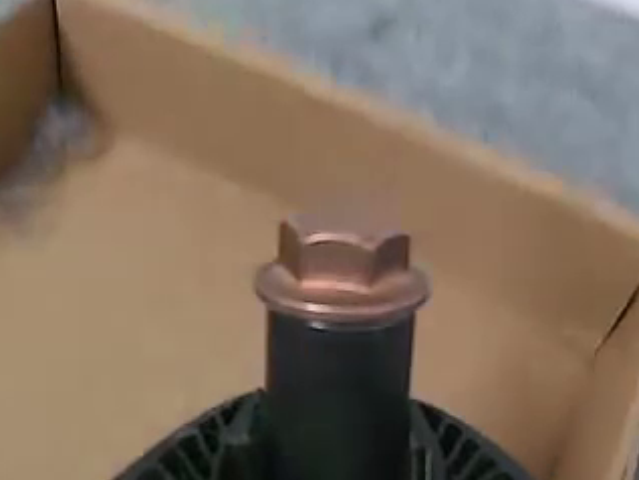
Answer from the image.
**Question:** How far is it from the copper bolt at (343,271) over to the spot at (115,414)?
a. 414 mm b. 209 mm c. 105 mm d. 822 mm
**Answer:** c

**Question:** The spot at (323,41) or the copper bolt at (343,271): which one is nearer the camera?
a. the spot at (323,41) b. the copper bolt at (343,271)
**Answer:** b

**Question:** For this image, is the camera closer to the spot at (635,113) or not, when compared with the black sleeve at (333,422)?
a. Yes b. No
**Answer:** b

**Question:** How much farther off is the spot at (379,25) than the spot at (67,372)?
a. 90 mm b. 134 mm
**Answer:** a

**Question:** Which is further into the scene, the spot at (357,3) or the spot at (115,414)?
a. the spot at (115,414) b. the spot at (357,3)
**Answer:** b

**Question:** What's the camera's distance to the spot at (325,57)?
a. 488 mm b. 274 mm
**Answer:** b

**Question:** Determine the distance from the spot at (357,3) to the black sleeve at (333,422).
a. 532 mm b. 838 mm c. 214 mm d. 338 mm
**Answer:** c

**Question:** Distance between the spot at (635,113) and the spot at (67,372) please
a. 55 mm b. 99 mm c. 31 mm d. 178 mm
**Answer:** d

